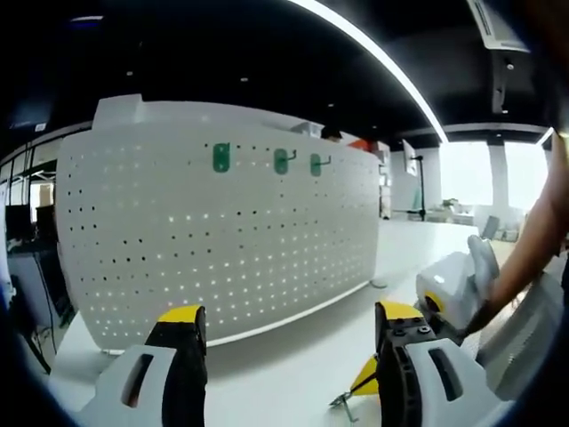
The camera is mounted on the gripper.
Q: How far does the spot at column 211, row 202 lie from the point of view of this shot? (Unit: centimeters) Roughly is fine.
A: Roughly 26 centimeters.
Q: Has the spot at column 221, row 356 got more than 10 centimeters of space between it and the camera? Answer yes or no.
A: Yes.
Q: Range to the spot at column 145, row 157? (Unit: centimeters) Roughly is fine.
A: Roughly 20 centimeters.
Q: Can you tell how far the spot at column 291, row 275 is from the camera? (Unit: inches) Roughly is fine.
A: Roughly 14 inches.
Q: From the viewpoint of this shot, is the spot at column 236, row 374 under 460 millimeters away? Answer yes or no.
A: Yes.
